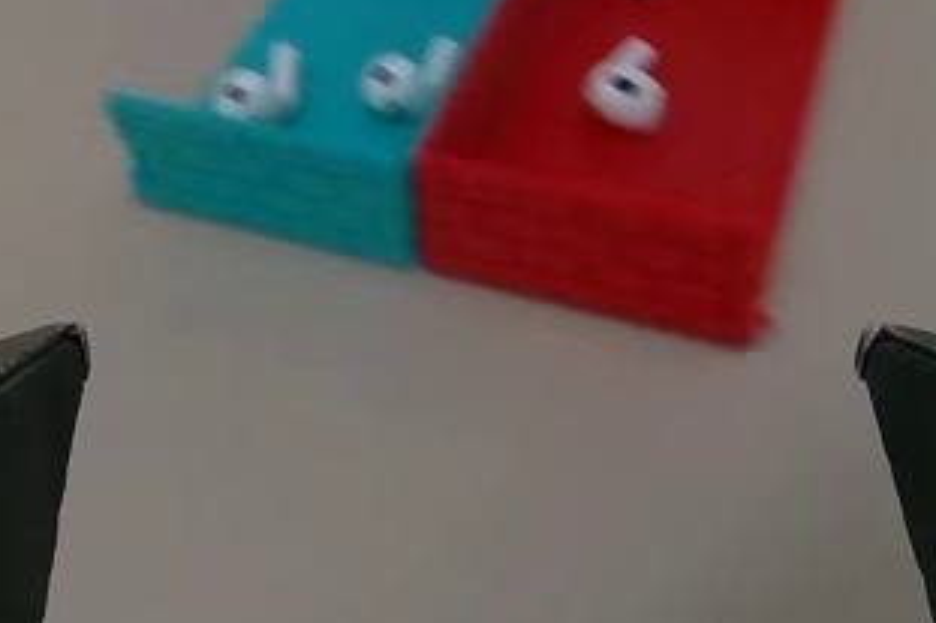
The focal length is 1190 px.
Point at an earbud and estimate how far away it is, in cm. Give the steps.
Pixel: (624, 91)
Edge pixels: (603, 58), (660, 116)
Apparent size = sqrt((660 - 603)^2 + (116 - 58)^2) = 81 px
Real size: about 1.9 cm
Depth = focal length * real size / apparent size = 1190 * 1.9 / 81 = 27.9 cm
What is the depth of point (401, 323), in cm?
25.4
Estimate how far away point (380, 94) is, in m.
0.29
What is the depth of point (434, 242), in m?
0.26
